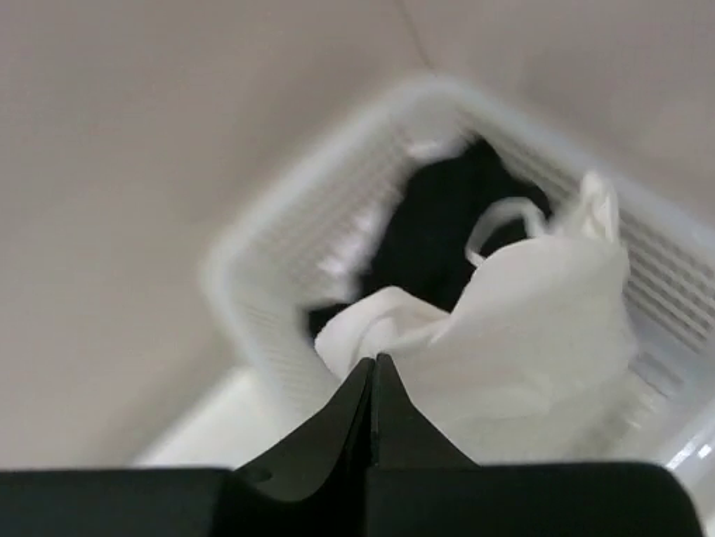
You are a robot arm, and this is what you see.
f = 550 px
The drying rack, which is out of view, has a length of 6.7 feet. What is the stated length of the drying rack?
The stated length of the drying rack is 6.7 feet.
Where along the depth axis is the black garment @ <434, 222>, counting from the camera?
415 millimetres or so.
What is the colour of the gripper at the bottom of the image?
The gripper is black.
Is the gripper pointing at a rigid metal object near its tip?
No, the item near the gripper's tip is a soft piece of fabric.
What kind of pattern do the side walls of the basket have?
The side walls of the basket have a grid of small slots or openings.
